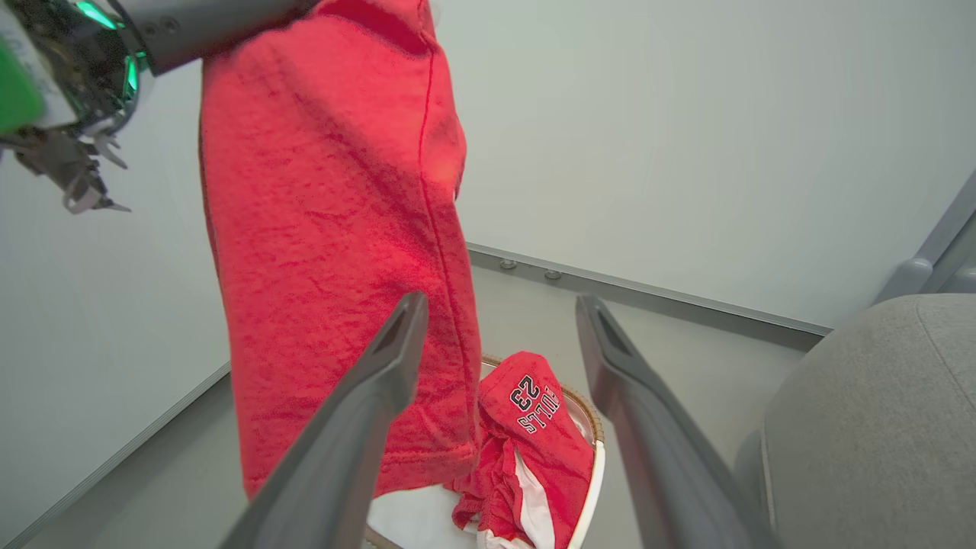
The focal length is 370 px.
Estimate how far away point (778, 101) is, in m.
0.469
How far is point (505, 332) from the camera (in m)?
0.728
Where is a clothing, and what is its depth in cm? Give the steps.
Pixel: (333, 138)
Edge pixels: (215, 258), (464, 239)
Span in the image = sqrt((464 - 215)^2 + (258 - 239)^2) = 250 px
Physical span ≈ 8.7 cm
Distance from the camera = focal length * physical span / span in the image = 370 * 8.7 / 250 = 12.9 cm
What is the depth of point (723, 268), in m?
0.623
